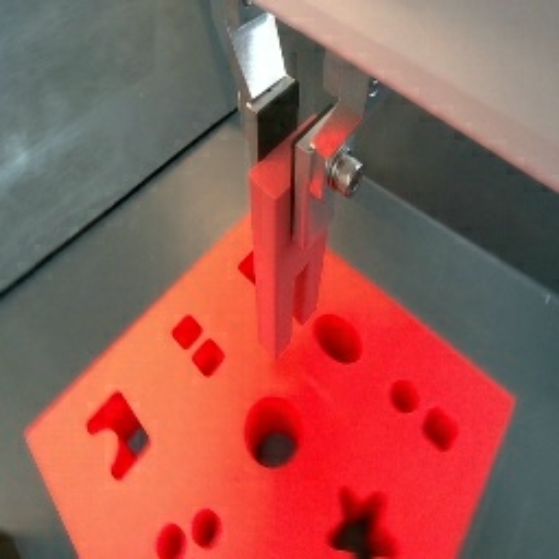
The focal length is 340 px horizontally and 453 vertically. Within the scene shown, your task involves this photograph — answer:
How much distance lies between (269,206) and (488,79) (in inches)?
3.13

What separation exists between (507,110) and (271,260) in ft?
0.32

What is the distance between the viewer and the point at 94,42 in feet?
1.30

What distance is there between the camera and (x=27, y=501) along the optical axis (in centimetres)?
24.7

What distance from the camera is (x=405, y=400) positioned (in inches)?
9.20

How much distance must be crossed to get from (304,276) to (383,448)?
0.325 ft

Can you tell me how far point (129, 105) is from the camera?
40.9 centimetres

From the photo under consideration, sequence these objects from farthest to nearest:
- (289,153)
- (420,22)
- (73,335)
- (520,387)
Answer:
1. (73,335)
2. (520,387)
3. (289,153)
4. (420,22)

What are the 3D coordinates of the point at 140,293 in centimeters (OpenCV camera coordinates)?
(-13.0, 1.1, 33.5)

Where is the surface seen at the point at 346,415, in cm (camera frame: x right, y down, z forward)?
(4.7, 6.6, 21.9)

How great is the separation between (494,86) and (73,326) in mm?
349

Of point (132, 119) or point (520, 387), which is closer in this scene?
point (520, 387)

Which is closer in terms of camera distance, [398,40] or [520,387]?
[398,40]

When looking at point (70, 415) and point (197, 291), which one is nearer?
point (70, 415)

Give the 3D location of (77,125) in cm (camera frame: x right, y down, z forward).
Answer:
(-22.0, -13.0, 38.0)

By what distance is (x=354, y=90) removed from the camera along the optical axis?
0.319ft

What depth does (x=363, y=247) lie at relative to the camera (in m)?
0.35

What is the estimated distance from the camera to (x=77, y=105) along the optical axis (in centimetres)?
38.2

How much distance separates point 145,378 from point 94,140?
0.26 meters

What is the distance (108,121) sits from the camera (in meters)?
0.40

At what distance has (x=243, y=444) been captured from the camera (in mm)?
213

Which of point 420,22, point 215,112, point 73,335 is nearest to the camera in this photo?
point 420,22

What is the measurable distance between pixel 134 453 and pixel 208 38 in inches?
16.10
